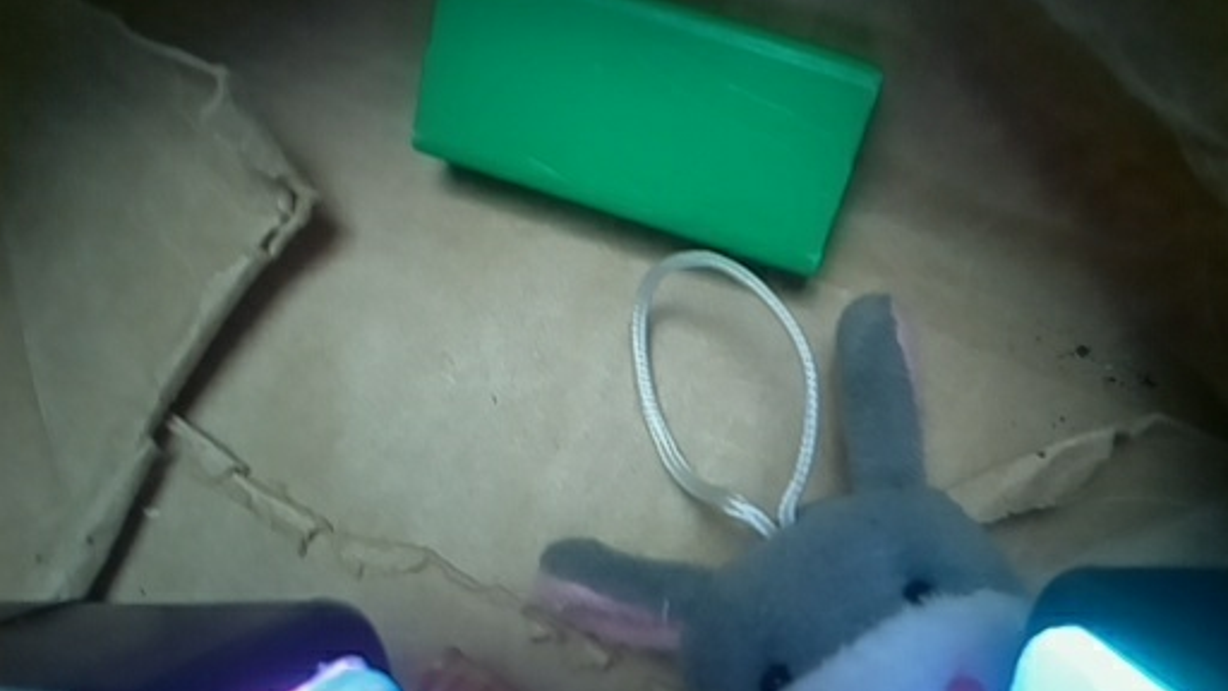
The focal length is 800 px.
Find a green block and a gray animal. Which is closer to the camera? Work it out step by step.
Green block: at (691, 123), depth: about 10.5 cm
Gray animal: at (845, 656), depth: about 7.5 cm
Depths: 7.5 < 10.5
Closer to the camera: gray animal
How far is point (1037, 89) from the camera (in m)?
0.106
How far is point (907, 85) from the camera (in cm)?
11.1
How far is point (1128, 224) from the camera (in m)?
0.112
